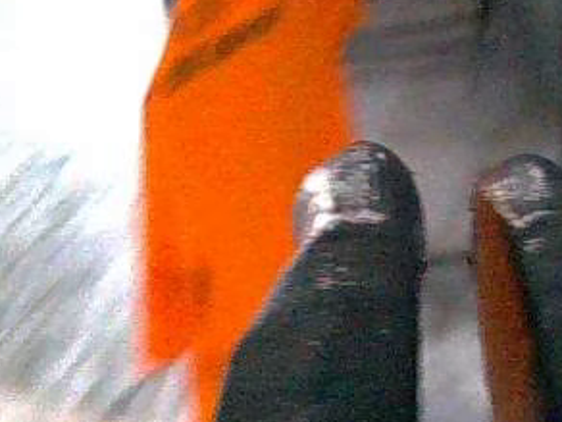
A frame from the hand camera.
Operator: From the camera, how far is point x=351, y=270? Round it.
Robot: approx. 7 cm
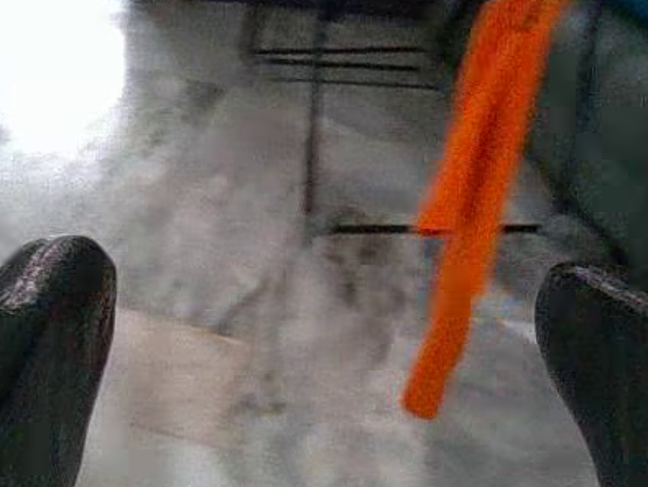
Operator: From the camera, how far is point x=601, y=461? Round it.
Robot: approx. 9 cm
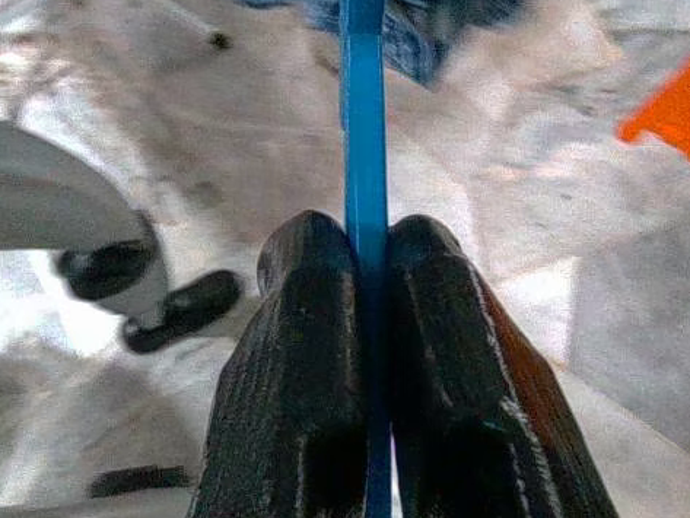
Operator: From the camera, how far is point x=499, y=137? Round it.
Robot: approx. 95 cm
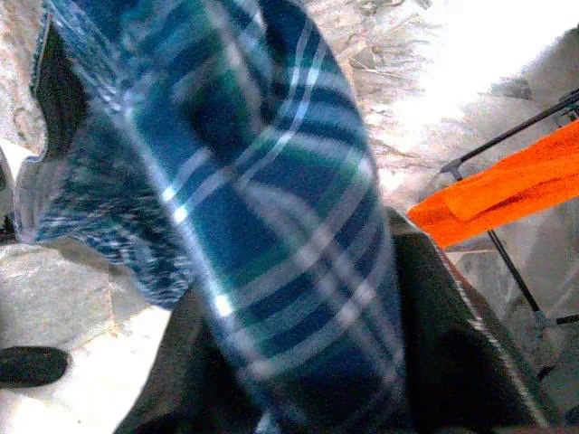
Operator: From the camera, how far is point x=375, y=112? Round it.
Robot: approx. 104 cm
